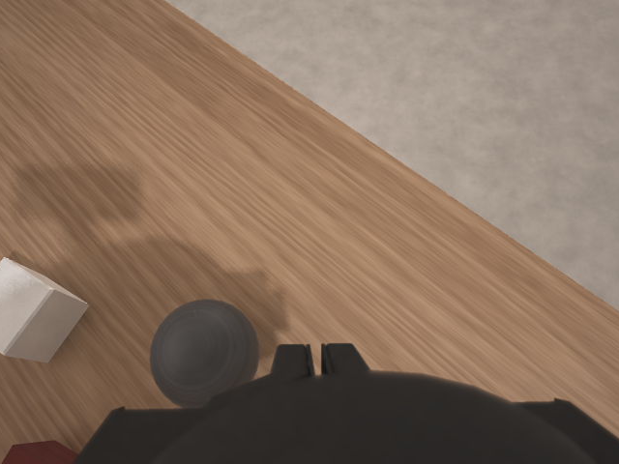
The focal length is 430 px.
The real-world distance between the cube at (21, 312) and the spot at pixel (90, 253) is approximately 6 cm.
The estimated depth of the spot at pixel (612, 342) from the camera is 25 cm.
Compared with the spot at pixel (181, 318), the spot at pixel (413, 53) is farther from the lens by 109 cm.
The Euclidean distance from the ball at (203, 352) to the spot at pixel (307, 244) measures 10 cm.
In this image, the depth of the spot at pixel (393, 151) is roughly 117 cm.
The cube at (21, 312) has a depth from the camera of 22 cm.
